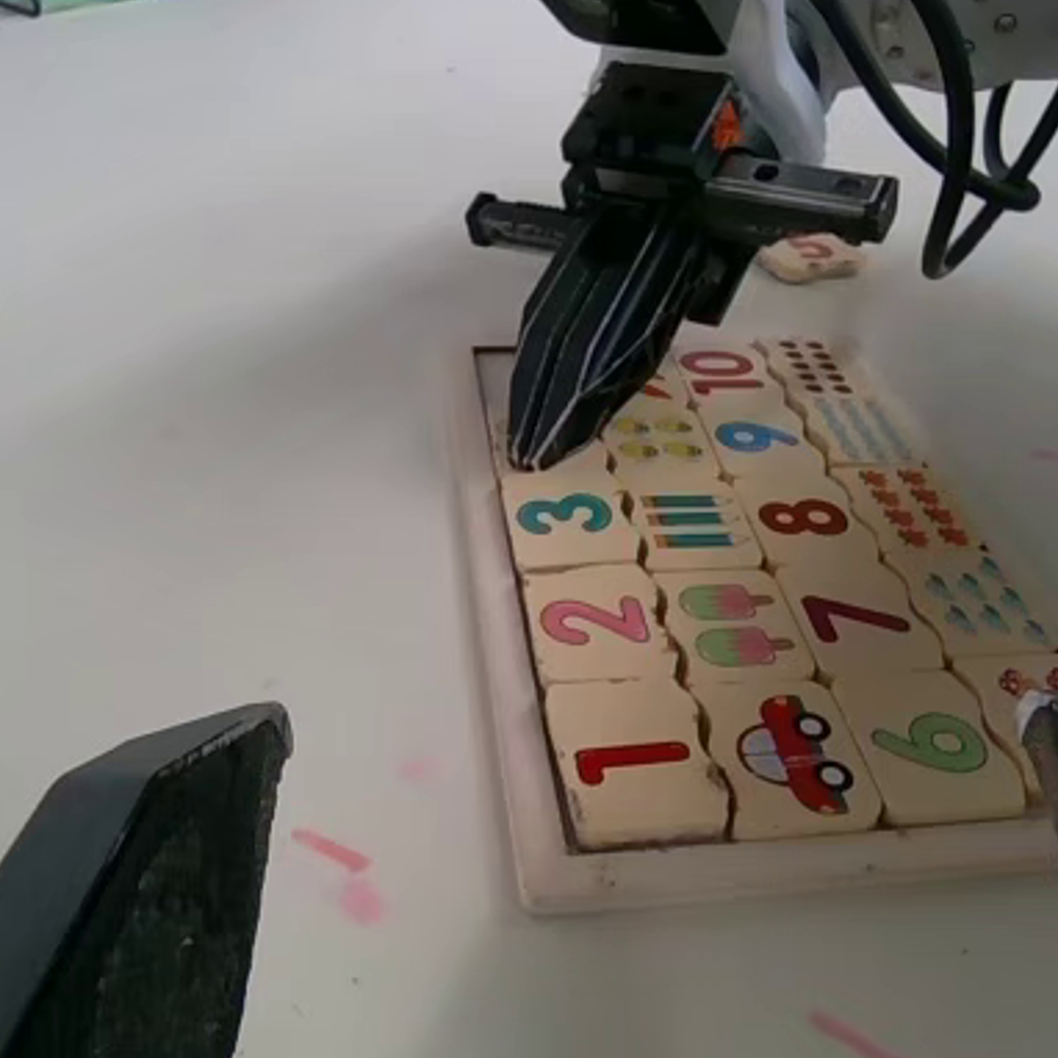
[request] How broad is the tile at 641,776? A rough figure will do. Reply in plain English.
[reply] About 3 cm, judging by the image.
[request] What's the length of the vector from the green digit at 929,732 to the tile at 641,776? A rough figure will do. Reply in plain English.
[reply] About 6 cm apart.
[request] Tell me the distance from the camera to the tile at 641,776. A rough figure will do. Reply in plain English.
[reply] Close to 19 cm.
